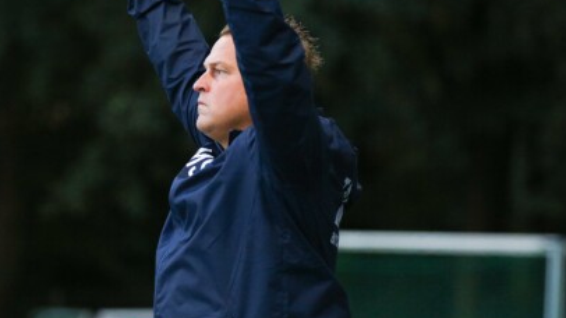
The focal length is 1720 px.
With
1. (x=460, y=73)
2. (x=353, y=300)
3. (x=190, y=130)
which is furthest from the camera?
(x=460, y=73)

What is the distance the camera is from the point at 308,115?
12.0ft

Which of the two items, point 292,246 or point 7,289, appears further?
point 7,289

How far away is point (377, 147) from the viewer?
22.2 m

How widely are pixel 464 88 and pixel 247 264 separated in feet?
63.9

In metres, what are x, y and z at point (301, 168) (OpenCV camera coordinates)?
(0.04, 0.02, 3.72)

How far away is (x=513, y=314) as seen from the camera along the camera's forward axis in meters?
19.4

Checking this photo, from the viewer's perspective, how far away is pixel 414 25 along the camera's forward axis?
22.2 meters

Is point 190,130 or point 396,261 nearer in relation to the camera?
point 190,130

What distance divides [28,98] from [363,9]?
4738 millimetres

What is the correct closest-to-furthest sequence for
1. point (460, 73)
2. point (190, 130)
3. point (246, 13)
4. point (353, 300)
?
point (246, 13), point (190, 130), point (353, 300), point (460, 73)

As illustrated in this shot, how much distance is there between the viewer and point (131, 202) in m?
20.4

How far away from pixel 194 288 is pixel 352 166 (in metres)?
0.45

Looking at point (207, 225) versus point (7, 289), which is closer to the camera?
point (207, 225)

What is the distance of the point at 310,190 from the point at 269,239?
139mm

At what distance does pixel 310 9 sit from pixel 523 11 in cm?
338

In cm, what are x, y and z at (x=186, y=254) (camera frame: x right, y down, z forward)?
(-22, 22, 387)

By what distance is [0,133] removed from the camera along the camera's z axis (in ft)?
76.5

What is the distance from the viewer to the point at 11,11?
68.8 ft

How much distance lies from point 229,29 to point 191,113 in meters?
0.62

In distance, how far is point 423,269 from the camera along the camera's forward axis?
19498mm

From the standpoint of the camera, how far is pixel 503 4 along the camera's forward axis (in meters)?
21.9

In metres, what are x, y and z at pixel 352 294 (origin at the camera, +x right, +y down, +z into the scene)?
(0.77, 1.52, 19.33)
